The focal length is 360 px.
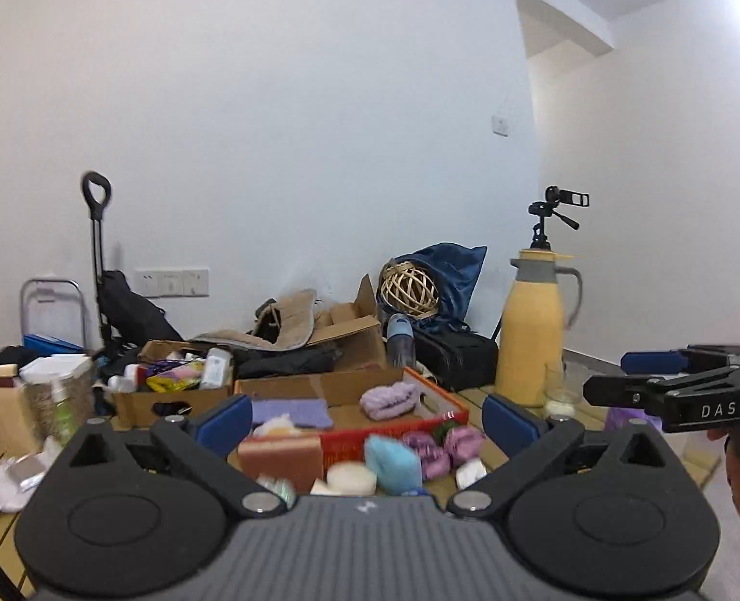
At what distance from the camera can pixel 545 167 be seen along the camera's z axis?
246.2 centimetres

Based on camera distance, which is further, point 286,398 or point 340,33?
point 340,33

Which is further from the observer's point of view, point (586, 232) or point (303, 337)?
point (586, 232)

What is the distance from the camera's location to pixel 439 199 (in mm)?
1316

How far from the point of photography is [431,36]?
1223mm

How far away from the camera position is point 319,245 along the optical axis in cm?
118.4

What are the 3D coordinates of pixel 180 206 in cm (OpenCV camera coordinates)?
(-60.4, -30.3, 101.6)

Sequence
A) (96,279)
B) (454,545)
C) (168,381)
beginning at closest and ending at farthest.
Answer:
(454,545) < (168,381) < (96,279)

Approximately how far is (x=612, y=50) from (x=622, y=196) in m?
1.153

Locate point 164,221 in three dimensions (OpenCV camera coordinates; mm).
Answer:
(-657, -257, 1003)

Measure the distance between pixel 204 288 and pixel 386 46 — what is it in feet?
3.741

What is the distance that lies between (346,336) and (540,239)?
0.803 metres

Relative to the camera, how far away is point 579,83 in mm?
2043

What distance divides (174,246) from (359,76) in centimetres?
88.7

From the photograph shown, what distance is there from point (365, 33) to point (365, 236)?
2.733ft

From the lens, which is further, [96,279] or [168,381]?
[96,279]

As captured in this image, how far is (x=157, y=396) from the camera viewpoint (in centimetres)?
51.0

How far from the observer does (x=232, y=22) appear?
37.84 inches

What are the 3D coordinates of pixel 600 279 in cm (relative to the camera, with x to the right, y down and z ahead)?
(154.5, -15.1, 206.8)

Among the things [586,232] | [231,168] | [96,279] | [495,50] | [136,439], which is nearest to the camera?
[136,439]

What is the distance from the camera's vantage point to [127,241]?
3.165ft

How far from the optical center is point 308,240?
3.841 feet

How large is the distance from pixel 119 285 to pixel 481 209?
4.285 feet
